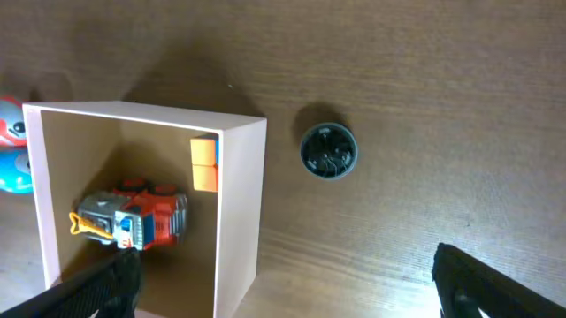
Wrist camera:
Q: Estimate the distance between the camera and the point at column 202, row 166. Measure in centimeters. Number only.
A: 26.9
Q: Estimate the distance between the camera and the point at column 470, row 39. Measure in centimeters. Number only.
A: 23.6
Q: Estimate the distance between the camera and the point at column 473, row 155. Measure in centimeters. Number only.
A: 25.2
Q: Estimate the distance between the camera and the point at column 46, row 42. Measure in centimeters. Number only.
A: 35.1
